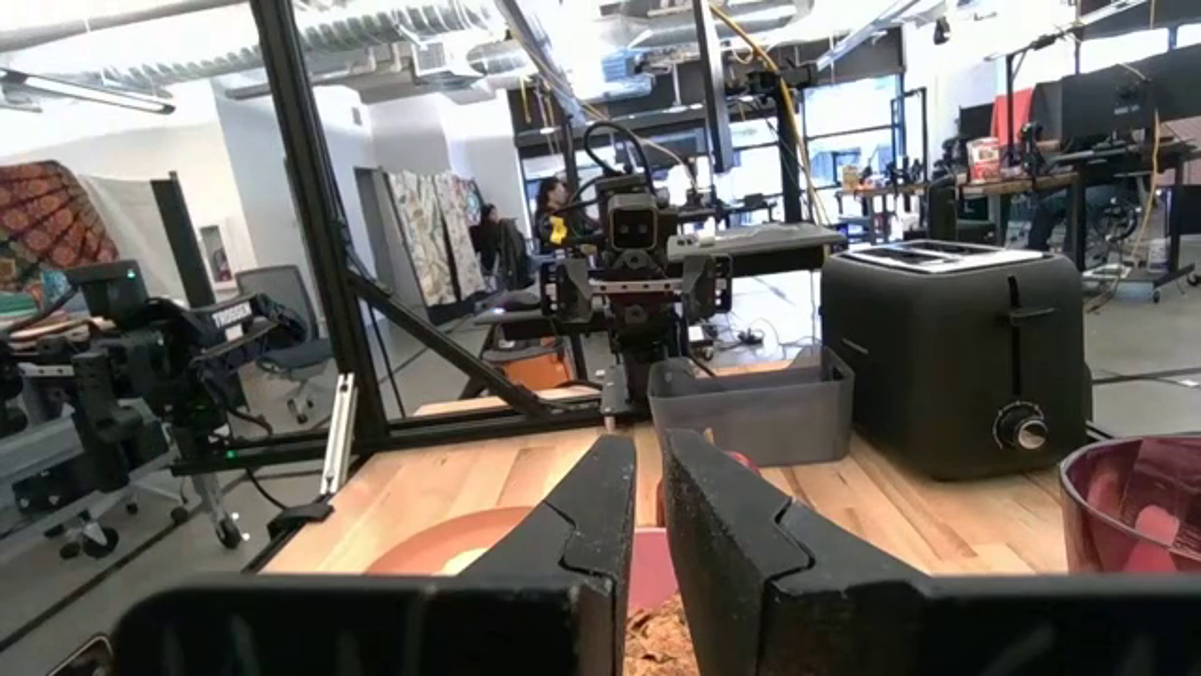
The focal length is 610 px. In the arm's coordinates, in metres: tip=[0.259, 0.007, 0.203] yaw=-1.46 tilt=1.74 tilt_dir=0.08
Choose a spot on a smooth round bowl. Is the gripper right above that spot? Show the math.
Smooth round bowl: pixel (1128, 477)
Where the gripper would land: below the picture
Gap right in the picture ≈ 0.264 m
Gap up in the picture ≈ 0.202 m
Picture right, in the arm's axes = (cos(yaw), sin(yaw)) = (cos(-1.46), sin(-1.46)) = (0.111, -0.994)
Picture up, in the arm's axes = (-sin(yaw), cos(yaw)) = (0.994, 0.111)
Move = gap right · picture right + gap up · picture up = 0.264 · (0.111, -0.994) + 0.202 · (0.994, 0.111) = (0.230, -0.240) m
Target = tip + move = (0.259, 0.007) + (0.230, -0.240) = (0.489, -0.233) m
Distance to move = √(0.230² + (-0.240)²) = 0.332 m
Lined up (within 0.02 m)? 0.332 ≥ 0.02, so no
